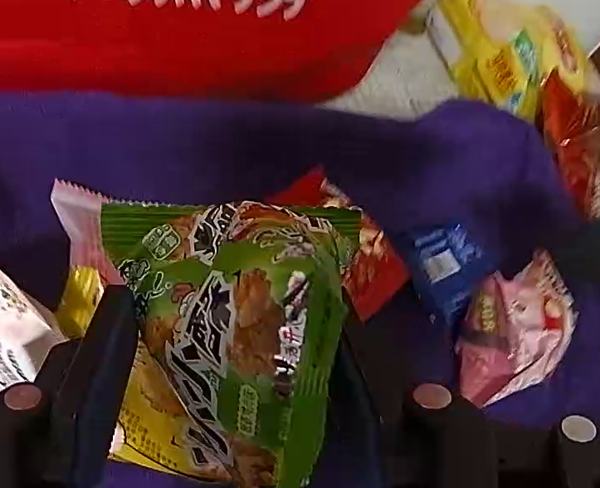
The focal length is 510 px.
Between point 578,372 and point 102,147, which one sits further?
point 578,372

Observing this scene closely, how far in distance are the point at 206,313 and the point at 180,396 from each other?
25 mm

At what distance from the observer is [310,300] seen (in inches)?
3.53

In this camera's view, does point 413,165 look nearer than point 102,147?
No

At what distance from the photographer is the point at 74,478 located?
66mm

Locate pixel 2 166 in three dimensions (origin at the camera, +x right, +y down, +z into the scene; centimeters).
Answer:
(-11.9, -2.9, 17.9)

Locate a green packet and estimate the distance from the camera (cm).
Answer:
(242, 341), 9.5 cm

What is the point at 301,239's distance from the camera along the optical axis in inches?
4.00

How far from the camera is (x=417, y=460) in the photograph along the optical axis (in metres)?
0.075

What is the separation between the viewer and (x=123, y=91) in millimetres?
214

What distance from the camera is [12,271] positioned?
0.180 meters

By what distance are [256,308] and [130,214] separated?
53 millimetres

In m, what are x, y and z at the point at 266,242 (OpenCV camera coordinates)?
(-0.006, 0.000, 0.100)

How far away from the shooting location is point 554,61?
0.334m

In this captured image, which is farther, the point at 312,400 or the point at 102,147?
the point at 102,147

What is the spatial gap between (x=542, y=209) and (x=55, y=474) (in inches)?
11.60

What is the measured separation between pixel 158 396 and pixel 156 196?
102mm

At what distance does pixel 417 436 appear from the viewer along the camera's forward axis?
79mm

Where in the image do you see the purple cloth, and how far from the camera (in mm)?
(151, 158), 211 mm
